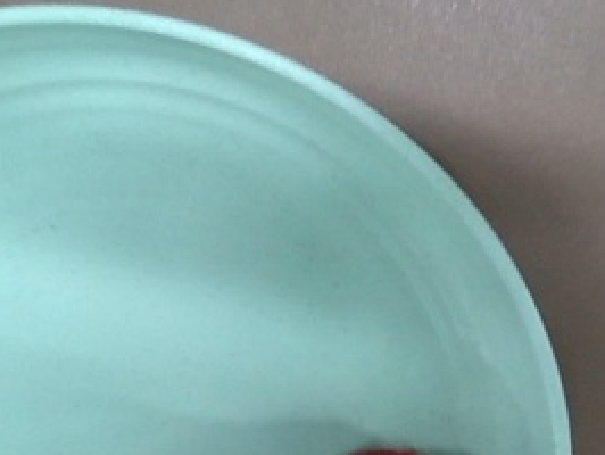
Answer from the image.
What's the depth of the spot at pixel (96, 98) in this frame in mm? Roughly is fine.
~184 millimetres
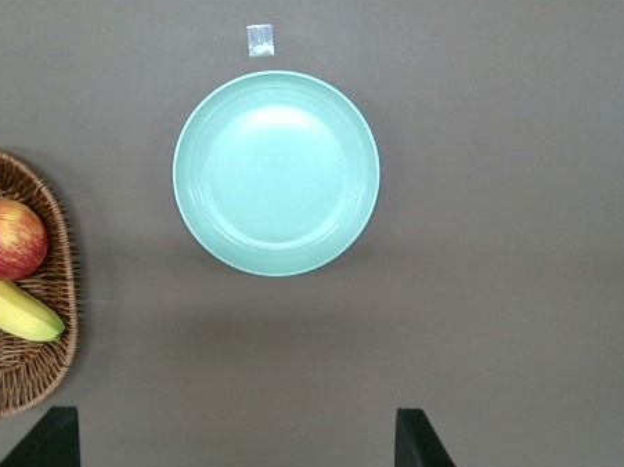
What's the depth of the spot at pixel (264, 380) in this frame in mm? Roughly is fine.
~573 millimetres
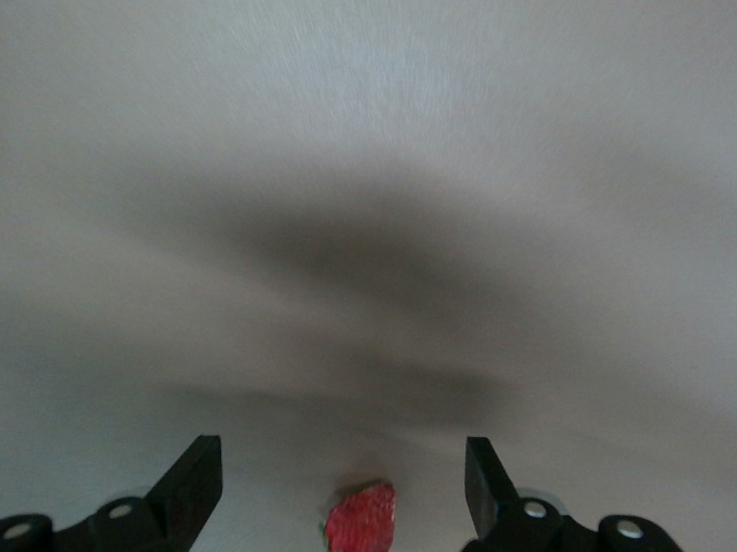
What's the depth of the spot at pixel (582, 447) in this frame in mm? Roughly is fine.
~206 millimetres
